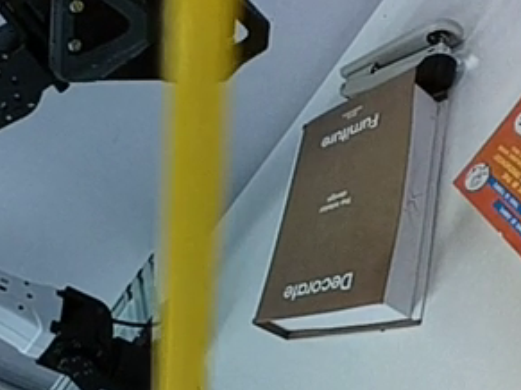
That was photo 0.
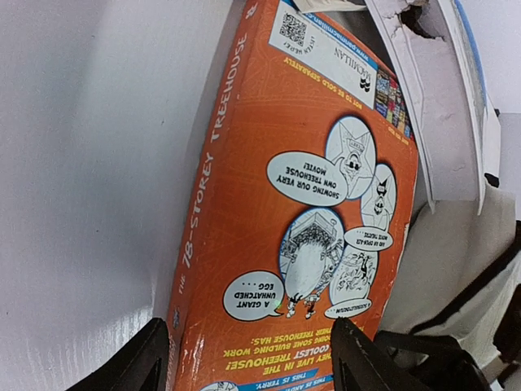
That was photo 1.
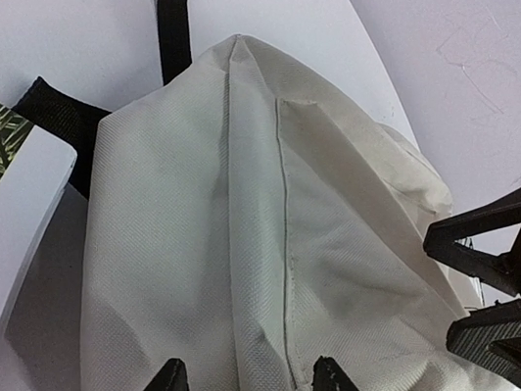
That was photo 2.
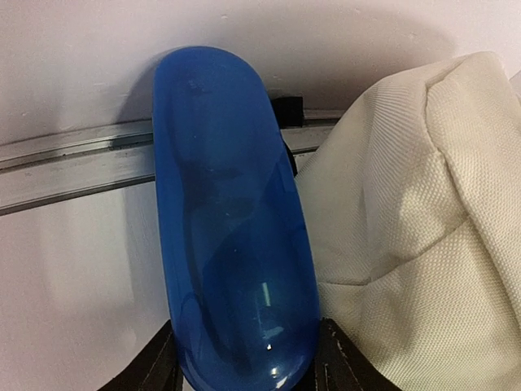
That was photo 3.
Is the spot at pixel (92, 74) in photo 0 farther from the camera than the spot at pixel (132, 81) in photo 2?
yes
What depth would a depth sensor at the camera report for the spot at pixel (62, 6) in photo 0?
about 30.5 centimetres
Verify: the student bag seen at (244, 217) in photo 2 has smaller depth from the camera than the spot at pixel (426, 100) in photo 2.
yes
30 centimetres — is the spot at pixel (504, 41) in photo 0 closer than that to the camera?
no
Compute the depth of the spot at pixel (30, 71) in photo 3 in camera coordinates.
about 8.9 centimetres
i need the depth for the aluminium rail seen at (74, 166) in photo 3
about 12.3 centimetres
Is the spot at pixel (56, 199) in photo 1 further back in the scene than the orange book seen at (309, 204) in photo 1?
no
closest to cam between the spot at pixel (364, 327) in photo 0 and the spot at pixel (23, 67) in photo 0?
the spot at pixel (23, 67) in photo 0
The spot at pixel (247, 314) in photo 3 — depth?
about 7.3 centimetres
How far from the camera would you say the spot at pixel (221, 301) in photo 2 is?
about 10.8 centimetres
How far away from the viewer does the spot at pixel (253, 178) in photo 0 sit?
about 76.8 centimetres
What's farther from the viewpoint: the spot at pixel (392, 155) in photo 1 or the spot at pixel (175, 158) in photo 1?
the spot at pixel (392, 155) in photo 1
